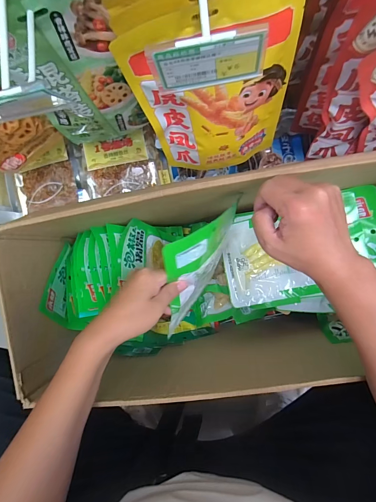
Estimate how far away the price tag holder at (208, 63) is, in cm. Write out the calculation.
Edge pixels: (148, 64), (266, 41)
Real size ≈ 8.4 cm
Size in pixels = sqrt((266 - 148)^2 + (64 - 41)^2) = 120 px
Focal length ≈ 290 px
Depth = focal length * real size / size in pixels = 290 * 8.4 / 120 = 20.3 cm
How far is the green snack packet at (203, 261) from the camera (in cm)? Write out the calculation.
Edge pixels: (237, 201), (169, 337)
Real size ≈ 22.7 cm
Size in pixels = sqrt((237 - 169)^2 + (337 - 201)^2) = 152 px
Depth = focal length * real size / size in pixels = 290 * 22.7 / 152 = 43.3 cm
